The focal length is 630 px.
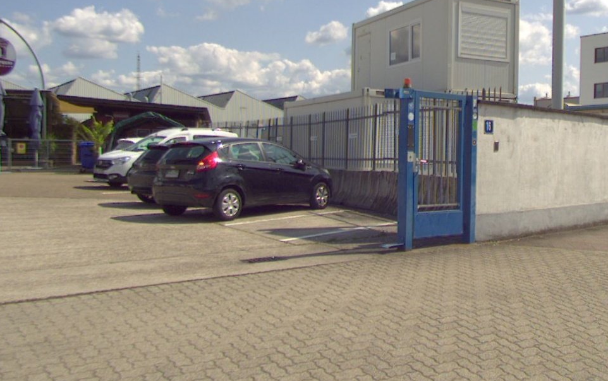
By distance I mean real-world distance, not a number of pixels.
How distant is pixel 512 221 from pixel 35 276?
6253 mm

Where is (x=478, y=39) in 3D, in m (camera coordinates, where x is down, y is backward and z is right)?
(-3.94, -16.40, 4.74)

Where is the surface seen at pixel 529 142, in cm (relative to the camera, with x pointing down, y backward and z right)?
(-71, -936, 351)

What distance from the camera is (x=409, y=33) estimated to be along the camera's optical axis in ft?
58.7

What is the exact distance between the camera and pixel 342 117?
16.1m

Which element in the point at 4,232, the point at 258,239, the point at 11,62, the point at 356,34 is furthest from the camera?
the point at 11,62

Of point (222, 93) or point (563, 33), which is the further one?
point (222, 93)

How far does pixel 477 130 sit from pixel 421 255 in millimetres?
2081

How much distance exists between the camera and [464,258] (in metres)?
7.59

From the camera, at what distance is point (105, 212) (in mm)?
13157

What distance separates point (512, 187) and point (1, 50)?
34.3 metres

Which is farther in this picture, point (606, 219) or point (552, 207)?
point (606, 219)

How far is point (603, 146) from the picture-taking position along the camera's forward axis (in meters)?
11.1

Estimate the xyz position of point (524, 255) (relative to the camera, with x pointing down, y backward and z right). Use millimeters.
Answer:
(823, -7906, 2878)

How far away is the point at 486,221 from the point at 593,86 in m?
60.1

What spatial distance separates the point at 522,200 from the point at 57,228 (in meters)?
7.27

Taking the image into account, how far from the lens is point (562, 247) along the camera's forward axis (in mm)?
8500

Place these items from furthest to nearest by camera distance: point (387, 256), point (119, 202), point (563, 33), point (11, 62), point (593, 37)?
point (593, 37) > point (11, 62) > point (119, 202) > point (563, 33) > point (387, 256)

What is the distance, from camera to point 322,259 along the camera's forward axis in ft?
24.7

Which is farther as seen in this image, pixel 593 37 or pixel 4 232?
pixel 593 37

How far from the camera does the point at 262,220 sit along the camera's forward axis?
1165 cm

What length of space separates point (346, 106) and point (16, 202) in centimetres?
779

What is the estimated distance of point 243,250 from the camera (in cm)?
845
